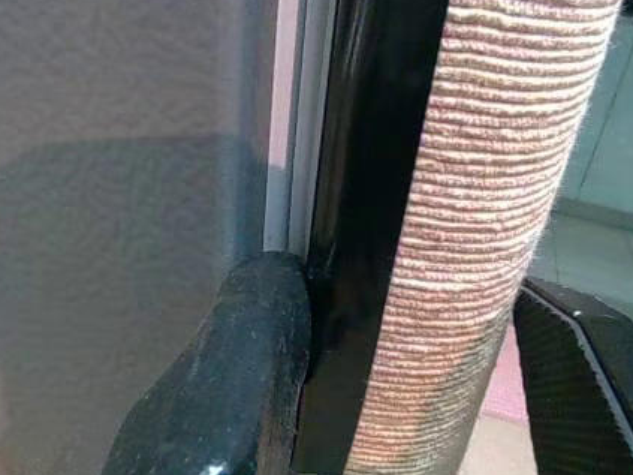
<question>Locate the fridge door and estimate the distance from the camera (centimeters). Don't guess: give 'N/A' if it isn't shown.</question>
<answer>(383,141), 7.2 cm</answer>
